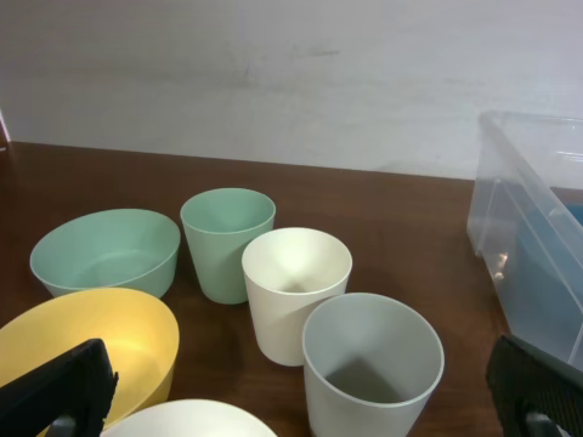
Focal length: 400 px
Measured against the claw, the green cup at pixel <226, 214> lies left.
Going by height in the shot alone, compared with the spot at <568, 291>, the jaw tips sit lower.
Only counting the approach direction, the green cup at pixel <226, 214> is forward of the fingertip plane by 26.5 cm.
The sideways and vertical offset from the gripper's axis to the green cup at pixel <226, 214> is 7.4 cm left and 8.7 cm down.
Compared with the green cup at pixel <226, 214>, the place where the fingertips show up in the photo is lower.
